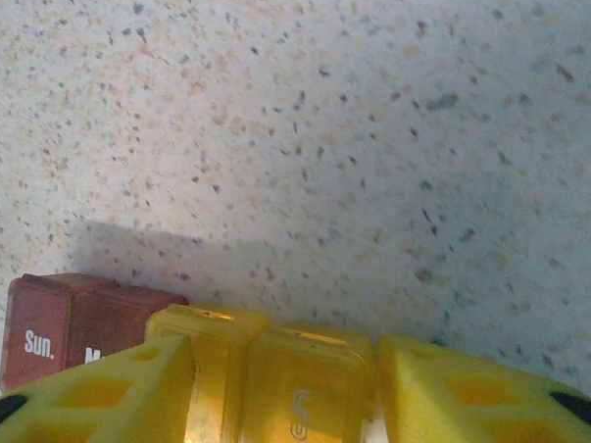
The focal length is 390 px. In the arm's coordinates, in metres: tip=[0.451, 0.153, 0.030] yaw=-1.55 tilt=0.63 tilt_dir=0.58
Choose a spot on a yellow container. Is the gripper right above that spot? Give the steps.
Yellow container: pixel (311, 373)
Going straight down, the gripper lands at: (284, 354)
Gap right in the picture ≈ 0.008 m
Gap up in the picture ≈ -0.002 m
Picture right, in the arm's axes = (cos(yaw), sin(yaw)) = (cos(-1.55), sin(-1.55)) = (0.021, -1.000)
Picture up, in the arm's axes = (-sin(yaw), cos(yaw)) = (1.000, 0.021)
Move = gap right × picture right + gap up × picture up = 0.008 × (0.021, -1.000) + (-0.002) × (1.000, 0.021) = (-0.002, -0.008) m
New position = tip + move = (0.451, 0.153) + (-0.002, -0.008) = (0.449, 0.145) m
Length of the move = √((-0.002)² + (-0.008)²) = 0.008 m
Lined up (within 0.02 m)? 0.008 < 0.02, so yes
